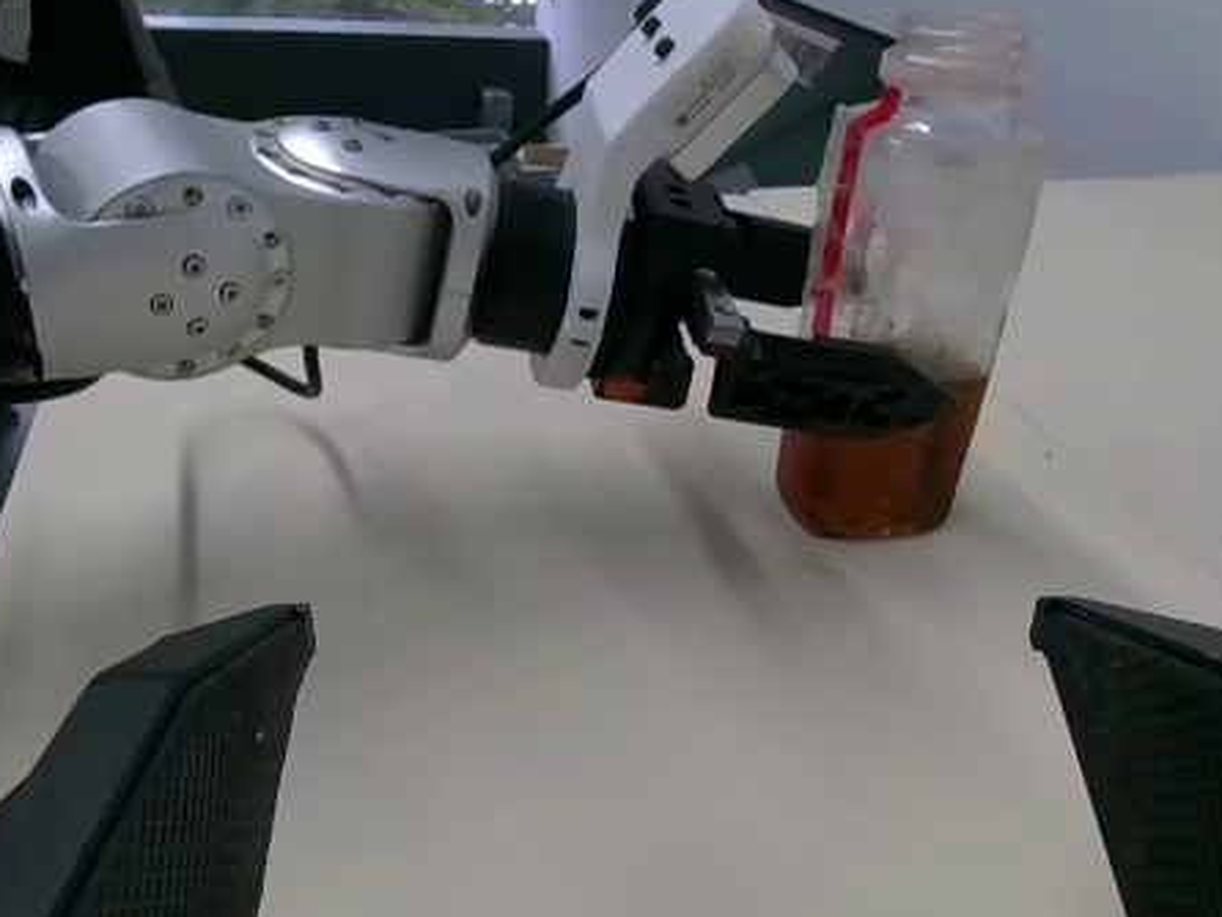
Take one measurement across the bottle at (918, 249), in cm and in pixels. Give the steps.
Physical size ≈ 16.6 cm
Endpoints: (854, 535), (972, 16)
Size in pixels = √((972 − 854)² + (535 − 16)²) = 532 px
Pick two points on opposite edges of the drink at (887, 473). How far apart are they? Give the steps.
Physical size ≈ 6.5 cm
Endpoints: (785, 504), (967, 450)
Size in pixels = √((967 − 785)² + (504 − 450)²) = 190 px
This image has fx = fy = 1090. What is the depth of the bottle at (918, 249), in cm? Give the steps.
Distance from the camera = focal length × physical size ÷ size in pixels = 1090 × 16.6 ÷ 532 = 34.0 cm
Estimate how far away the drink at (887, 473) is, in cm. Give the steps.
Distance from the camera = focal length × physical size ÷ size in pixels = 1090 × 6.5 ÷ 190 = 37.3 cm
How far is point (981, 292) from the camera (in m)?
0.34
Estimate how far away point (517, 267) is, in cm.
31.5
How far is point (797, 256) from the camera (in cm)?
34.5
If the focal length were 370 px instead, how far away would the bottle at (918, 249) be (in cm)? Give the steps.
Distance from the camera = focal length × physical size ÷ size in pixels = 370 × 16.6 ÷ 532 = 11.5 cm
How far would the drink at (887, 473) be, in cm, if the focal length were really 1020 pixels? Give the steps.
Distance from the camera = focal length × physical size ÷ size in pixels = 1020 × 6.5 ÷ 190 = 34.9 cm
